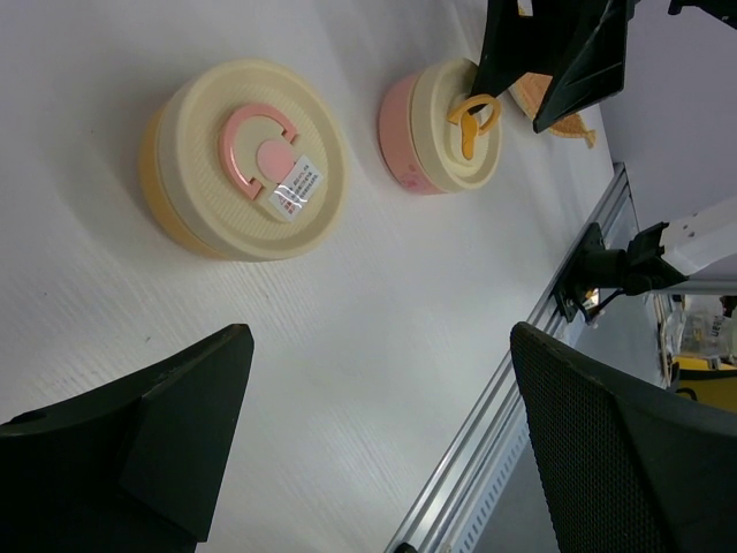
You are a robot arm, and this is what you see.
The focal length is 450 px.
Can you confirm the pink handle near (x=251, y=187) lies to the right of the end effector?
No.

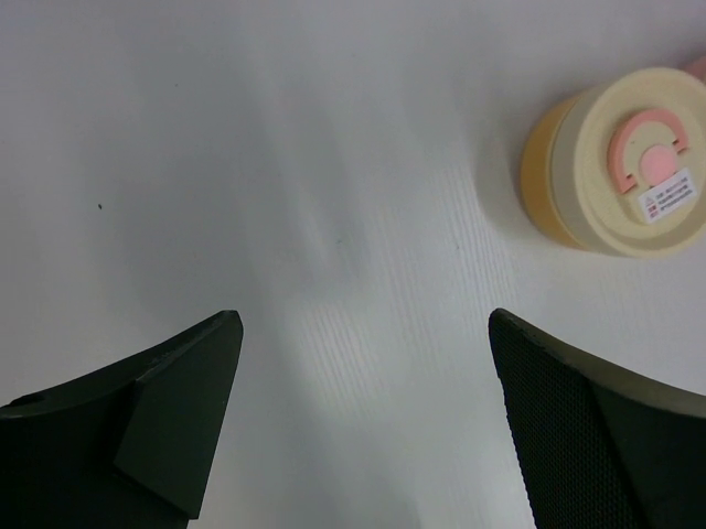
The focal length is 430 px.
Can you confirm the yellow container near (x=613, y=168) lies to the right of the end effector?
Yes.

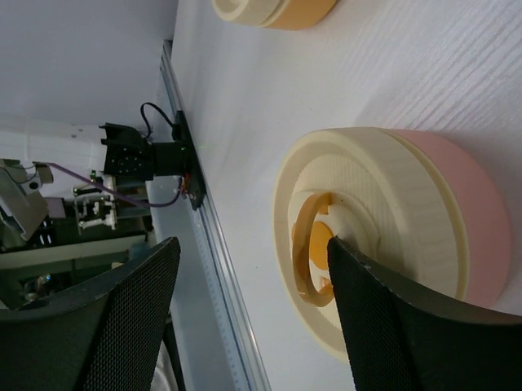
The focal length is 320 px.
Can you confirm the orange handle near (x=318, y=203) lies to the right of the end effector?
Yes.

